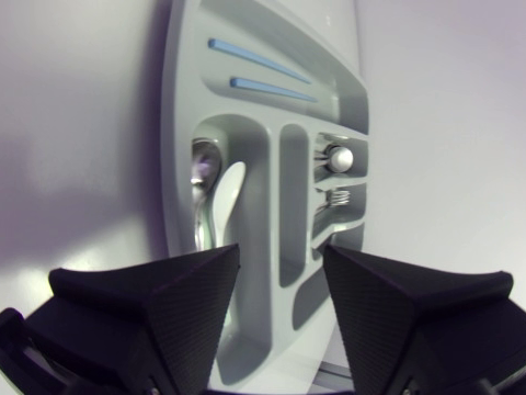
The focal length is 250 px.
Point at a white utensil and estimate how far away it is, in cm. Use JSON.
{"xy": [230, 182], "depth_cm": 15.5}
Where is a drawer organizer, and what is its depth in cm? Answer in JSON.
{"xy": [264, 92], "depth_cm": 20.9}
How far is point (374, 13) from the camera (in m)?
0.563
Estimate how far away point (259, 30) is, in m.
0.168
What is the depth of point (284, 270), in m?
0.203
